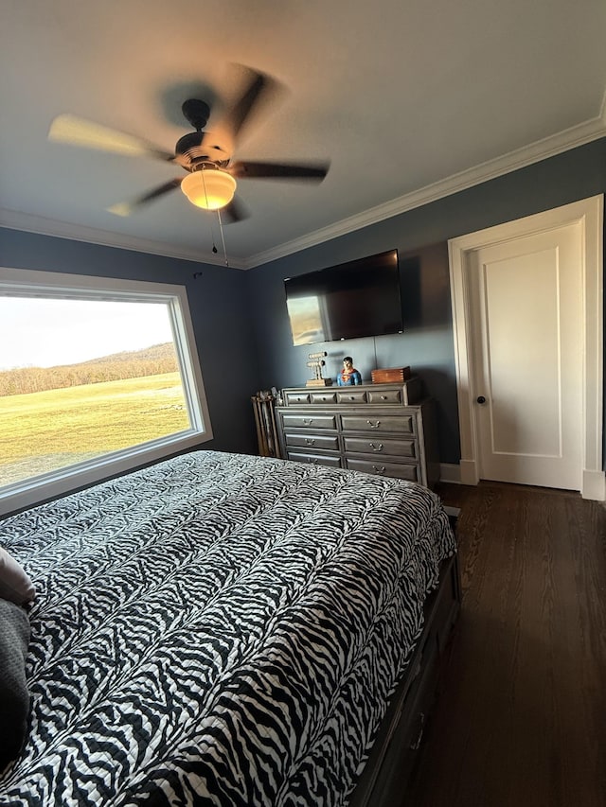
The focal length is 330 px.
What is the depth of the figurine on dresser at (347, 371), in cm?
320.7
